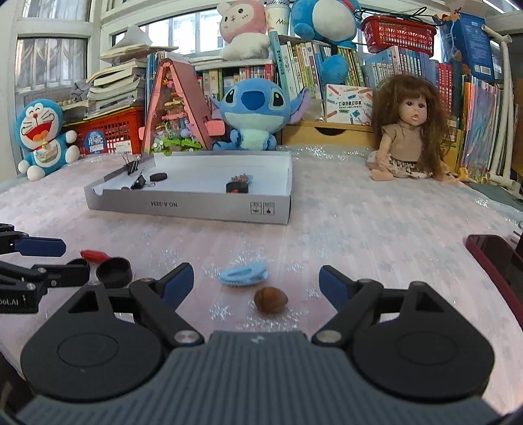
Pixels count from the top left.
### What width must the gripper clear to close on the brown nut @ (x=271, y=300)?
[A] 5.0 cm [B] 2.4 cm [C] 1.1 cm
B

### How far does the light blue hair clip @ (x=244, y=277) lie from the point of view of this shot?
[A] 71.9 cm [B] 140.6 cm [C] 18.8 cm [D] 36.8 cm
C

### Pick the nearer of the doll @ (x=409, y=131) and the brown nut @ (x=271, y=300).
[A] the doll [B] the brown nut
B

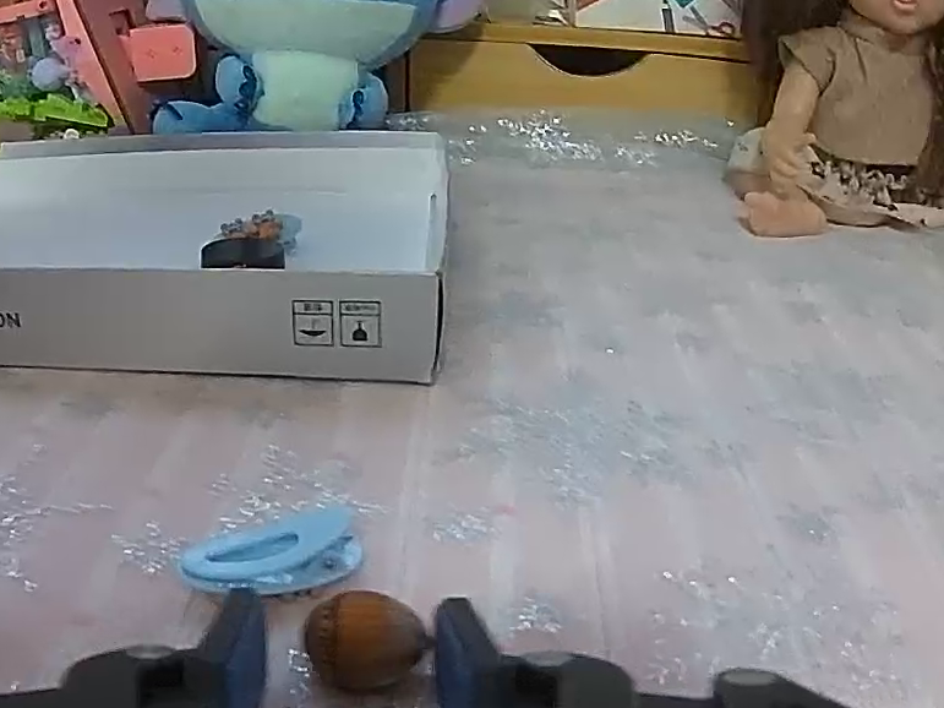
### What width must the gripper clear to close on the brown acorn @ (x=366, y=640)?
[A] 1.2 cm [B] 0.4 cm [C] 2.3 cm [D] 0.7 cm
C

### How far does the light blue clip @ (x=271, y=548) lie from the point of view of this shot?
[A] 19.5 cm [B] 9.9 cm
A

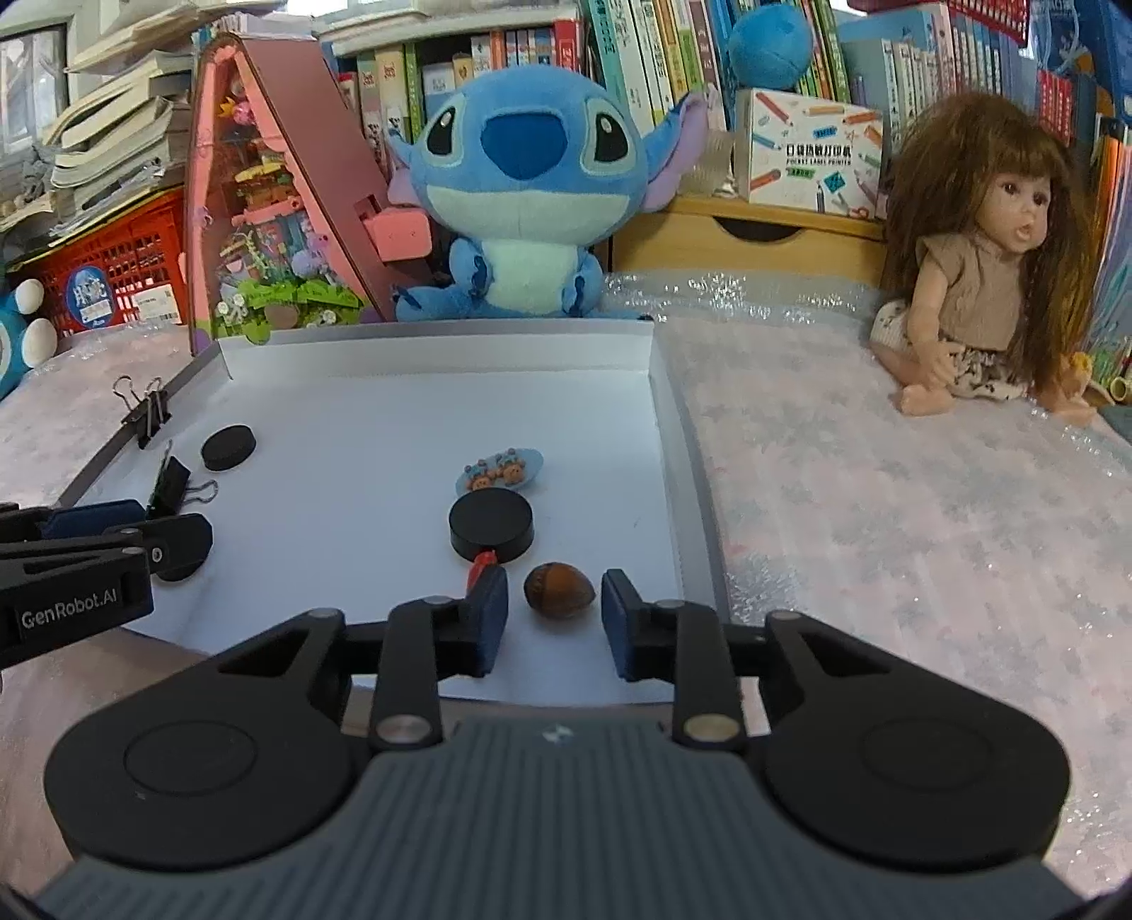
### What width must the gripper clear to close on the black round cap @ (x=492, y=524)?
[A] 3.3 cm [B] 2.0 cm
A

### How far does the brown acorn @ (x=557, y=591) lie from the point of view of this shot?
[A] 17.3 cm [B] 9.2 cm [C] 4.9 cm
A

